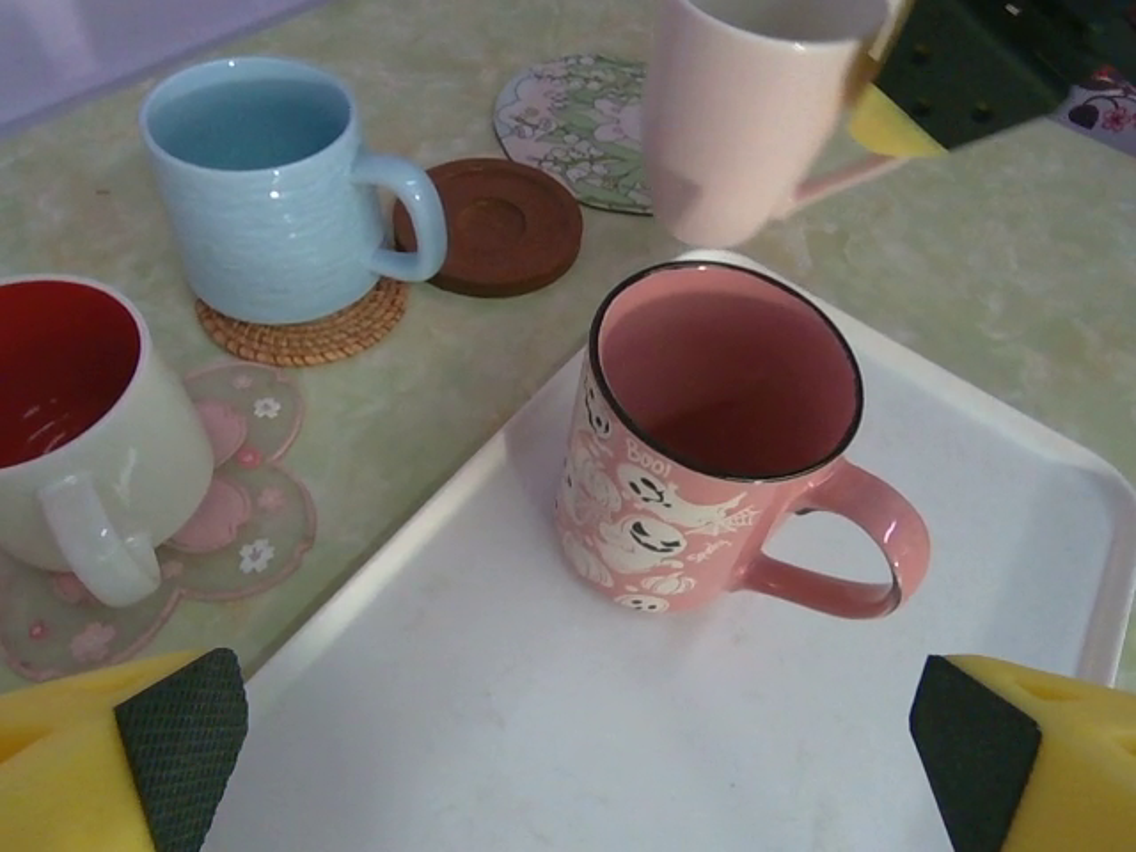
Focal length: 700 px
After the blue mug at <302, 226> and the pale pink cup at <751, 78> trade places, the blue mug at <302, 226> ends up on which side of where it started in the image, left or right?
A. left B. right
B
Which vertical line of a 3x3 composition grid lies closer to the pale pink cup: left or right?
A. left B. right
B
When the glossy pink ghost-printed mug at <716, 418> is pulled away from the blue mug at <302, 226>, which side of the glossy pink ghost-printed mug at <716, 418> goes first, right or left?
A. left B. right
B
